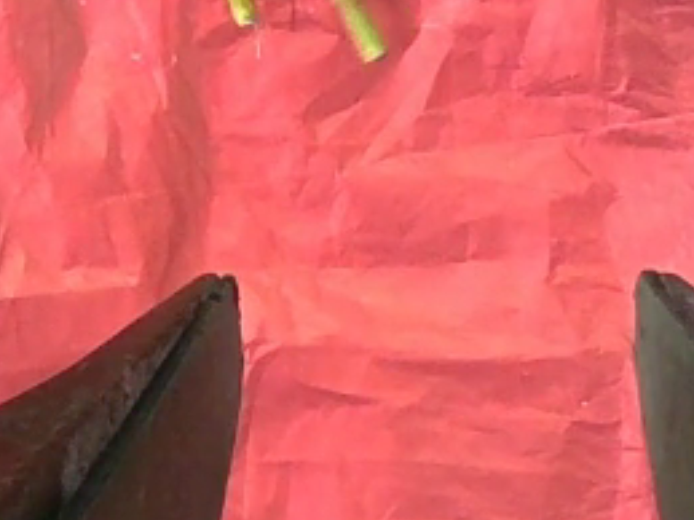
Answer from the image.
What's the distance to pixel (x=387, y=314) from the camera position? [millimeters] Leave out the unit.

316

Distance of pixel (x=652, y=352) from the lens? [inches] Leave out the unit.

5.4

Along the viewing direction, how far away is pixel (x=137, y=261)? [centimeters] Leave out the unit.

36.8

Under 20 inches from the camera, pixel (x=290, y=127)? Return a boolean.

true

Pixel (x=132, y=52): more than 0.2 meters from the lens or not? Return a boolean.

true

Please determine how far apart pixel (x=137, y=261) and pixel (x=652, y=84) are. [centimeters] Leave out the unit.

18.4

